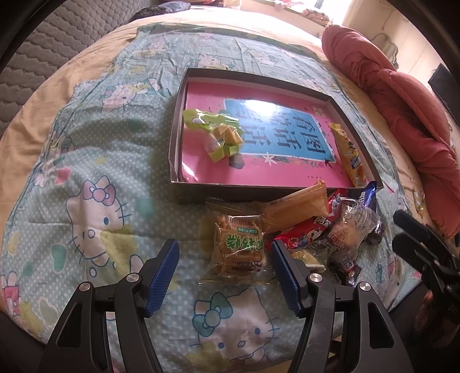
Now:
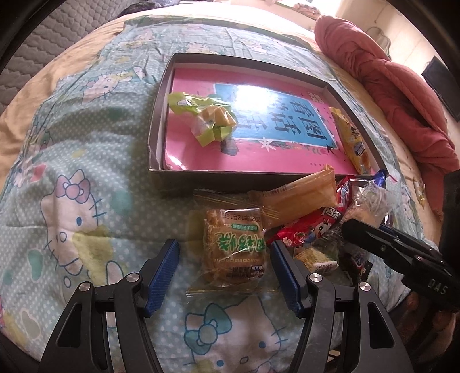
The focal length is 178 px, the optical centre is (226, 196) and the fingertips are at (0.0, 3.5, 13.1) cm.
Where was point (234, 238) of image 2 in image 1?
[239, 238]
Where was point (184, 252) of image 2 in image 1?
[196, 249]
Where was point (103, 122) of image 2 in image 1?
[123, 132]
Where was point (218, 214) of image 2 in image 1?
[226, 219]
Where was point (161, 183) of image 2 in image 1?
[179, 192]
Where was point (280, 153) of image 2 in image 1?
[281, 167]
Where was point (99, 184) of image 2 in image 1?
[124, 190]
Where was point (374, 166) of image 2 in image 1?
[369, 178]
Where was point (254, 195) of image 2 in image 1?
[256, 204]
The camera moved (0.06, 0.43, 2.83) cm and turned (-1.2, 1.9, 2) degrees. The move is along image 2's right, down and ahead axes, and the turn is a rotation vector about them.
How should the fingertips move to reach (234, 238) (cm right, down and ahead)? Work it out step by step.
Same point in image 1: (239, 238)
Lens distortion: small
Without the rotation = (239, 238) rotated by (1.2, -1.9, -2) degrees = (234, 234)
Shift in y = 234 − 238 = -4 px, too small to triangulate
Depth by eye ≈ 10.5 cm
Right of the camera = (x − centre x) × depth ÷ focal length = (234 − 226) × 10.5 ÷ 178 = 0.5 cm
Down from the camera = (y − centre y) × depth ÷ focal length = (238 − 196) × 10.5 ÷ 178 = 2.5 cm
From the fingertips = (right, down, depth) − fingertips = (0.5, 2.5, 10.5) − (0.0, 3.5, 13.1) = (0.5, -1.0, -2.6) cm
Would the fingertips close on that exact spot? maybe
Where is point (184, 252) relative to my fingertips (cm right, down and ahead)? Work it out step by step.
Same point in image 1: (196, 249)
Lens distortion: small
Without the rotation = (196, 249) rotated by (1.2, -1.9, -2) degrees = (192, 246)
Shift in x = 192 − 184 = 8 px, too small to triangulate
Depth by eye ≈ 11.9 cm
Right of the camera ≈ -2.9 cm
Down from the camera ≈ 4.0 cm
From the fingertips = (right, down, depth) − fingertips = (-2.9, 4.0, 11.9) − (0.0, 3.5, 13.1) = (-2.9, 0.5, -1.2) cm
Would the fingertips close on that exact spot? maybe
